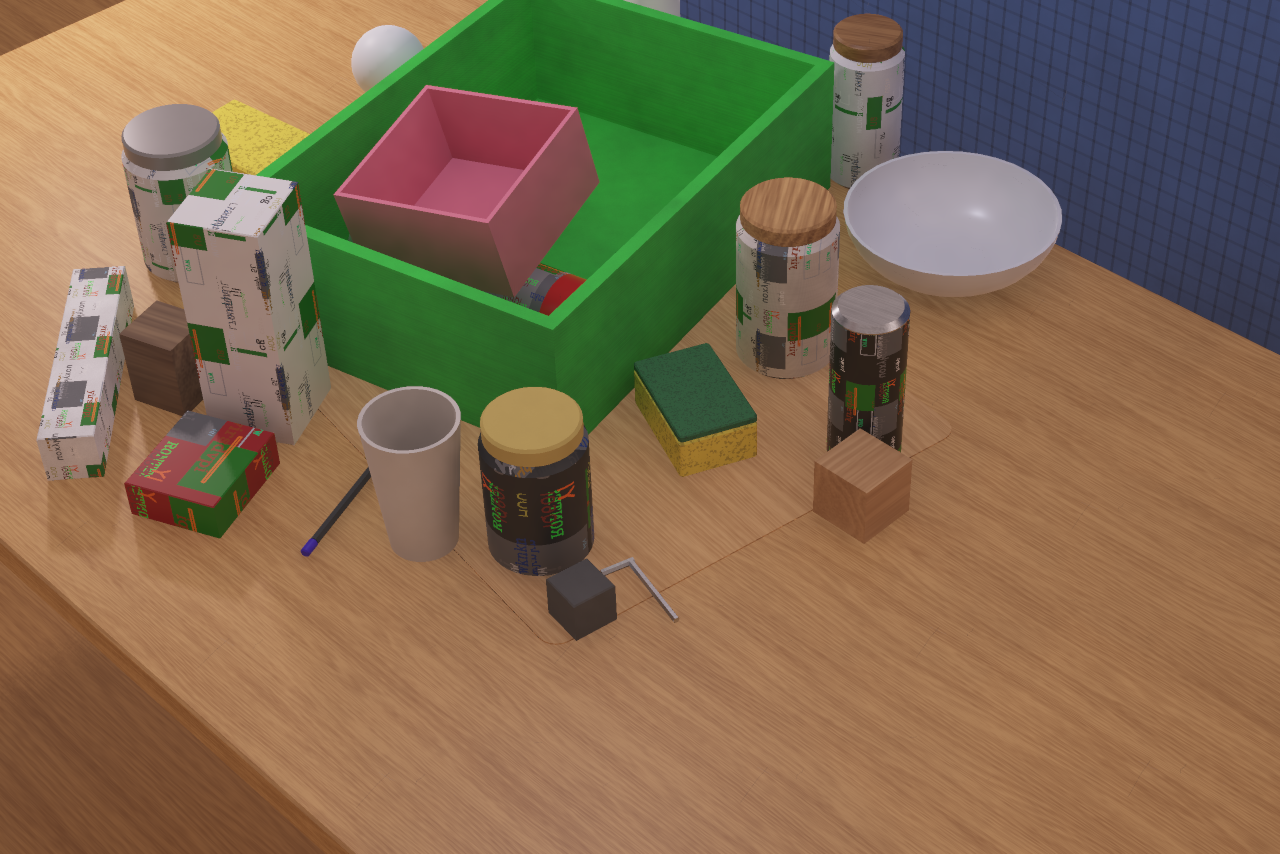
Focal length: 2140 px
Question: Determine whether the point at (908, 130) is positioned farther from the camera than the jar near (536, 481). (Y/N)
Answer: Y

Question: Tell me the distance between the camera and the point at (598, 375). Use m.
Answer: 1.54 metres

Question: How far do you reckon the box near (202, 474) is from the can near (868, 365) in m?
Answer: 0.47 metres

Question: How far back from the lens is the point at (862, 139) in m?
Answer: 1.74 metres

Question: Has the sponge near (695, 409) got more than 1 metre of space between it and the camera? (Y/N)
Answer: Y

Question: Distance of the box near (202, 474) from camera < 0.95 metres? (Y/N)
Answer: N

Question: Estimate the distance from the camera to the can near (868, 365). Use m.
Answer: 1.45 metres

